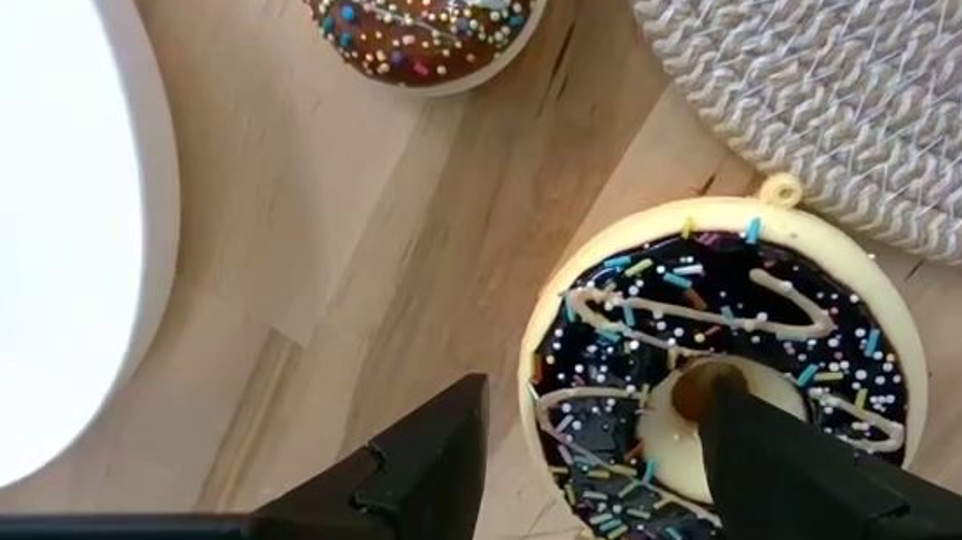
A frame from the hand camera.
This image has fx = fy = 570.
> Which way should you move, and how far in each direction, so you point directly at the chocolate-iced donut located at column 429, row 40 in centimeters? Reply in plain English.
You point straight at the chocolate-iced donut located at column 429, row 40 after moving 3.3 cm left and 6.6 cm up.
> Quick one: fingertip distance to the white plate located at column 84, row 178 in centimeters? Reply in plain English.
Distance from the fingertips to the white plate: 11.8 cm.
> In gripper-forward terms, how far away is the chocolate-iced donut located at column 429, row 40 from the tips in centimeters? Reply in plain English.
Counting only the direction the gripper points, the chocolate-iced donut located at column 429, row 40 is ahead of the jaw tips by 1.8 cm.
